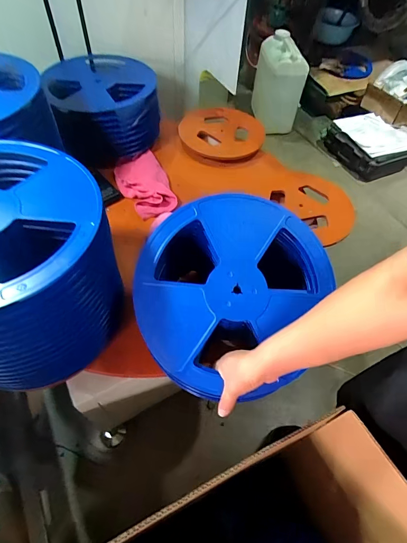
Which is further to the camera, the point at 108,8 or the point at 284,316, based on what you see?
the point at 108,8

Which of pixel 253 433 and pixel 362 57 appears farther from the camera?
pixel 362 57

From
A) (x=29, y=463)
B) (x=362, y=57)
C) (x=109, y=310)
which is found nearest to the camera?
(x=109, y=310)

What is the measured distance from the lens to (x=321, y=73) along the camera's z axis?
1839 mm

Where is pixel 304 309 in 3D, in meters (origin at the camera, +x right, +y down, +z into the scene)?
(0.162, 0.062, 0.527)

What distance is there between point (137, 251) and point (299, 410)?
715 millimetres

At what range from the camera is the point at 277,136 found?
183.9 centimetres

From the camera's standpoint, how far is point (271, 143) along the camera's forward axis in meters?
1.821

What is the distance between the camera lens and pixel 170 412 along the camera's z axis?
3.409 ft

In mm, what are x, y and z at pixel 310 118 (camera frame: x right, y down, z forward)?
(588, -838, 1798)

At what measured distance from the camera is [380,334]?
0.352 m

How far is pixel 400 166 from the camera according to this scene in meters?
1.641

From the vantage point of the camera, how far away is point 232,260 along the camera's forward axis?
0.535 m

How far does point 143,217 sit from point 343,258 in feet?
3.454

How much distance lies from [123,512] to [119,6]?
5.188 ft

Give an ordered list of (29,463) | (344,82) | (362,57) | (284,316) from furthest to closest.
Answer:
1. (362,57)
2. (344,82)
3. (29,463)
4. (284,316)

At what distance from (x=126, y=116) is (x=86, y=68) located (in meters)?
0.238

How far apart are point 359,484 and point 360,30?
2328mm

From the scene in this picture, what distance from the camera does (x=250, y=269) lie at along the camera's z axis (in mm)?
539

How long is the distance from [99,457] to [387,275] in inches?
37.13

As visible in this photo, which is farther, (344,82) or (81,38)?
(344,82)

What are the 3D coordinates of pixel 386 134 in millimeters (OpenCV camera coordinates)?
(905, -678, 1617)

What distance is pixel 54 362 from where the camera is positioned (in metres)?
0.595
